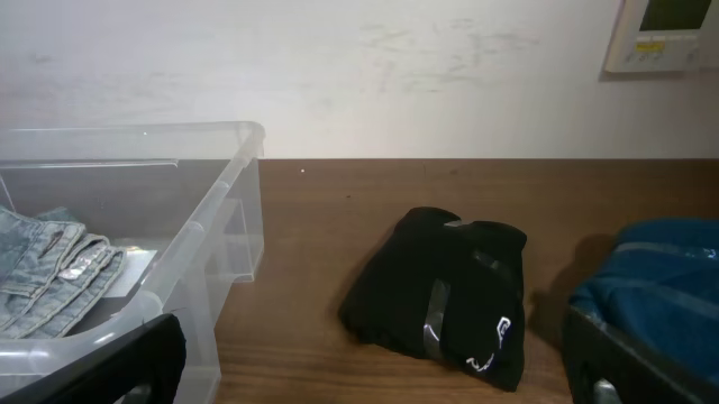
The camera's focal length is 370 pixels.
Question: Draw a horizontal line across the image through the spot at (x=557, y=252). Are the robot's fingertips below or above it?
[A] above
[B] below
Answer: [B] below

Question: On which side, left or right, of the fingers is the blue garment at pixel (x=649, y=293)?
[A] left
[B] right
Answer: [B] right

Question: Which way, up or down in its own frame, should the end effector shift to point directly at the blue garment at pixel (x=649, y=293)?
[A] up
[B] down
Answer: [B] down

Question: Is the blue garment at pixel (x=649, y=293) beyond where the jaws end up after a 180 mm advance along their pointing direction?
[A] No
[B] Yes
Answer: [A] No

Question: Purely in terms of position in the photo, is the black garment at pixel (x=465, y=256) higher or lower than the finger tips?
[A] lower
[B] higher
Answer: [B] higher

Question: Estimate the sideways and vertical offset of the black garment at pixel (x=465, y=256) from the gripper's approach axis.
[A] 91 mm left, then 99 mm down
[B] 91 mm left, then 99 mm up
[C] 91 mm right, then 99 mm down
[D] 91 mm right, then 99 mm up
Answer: [C] 91 mm right, then 99 mm down

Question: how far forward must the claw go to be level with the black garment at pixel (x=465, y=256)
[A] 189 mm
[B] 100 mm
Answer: [A] 189 mm

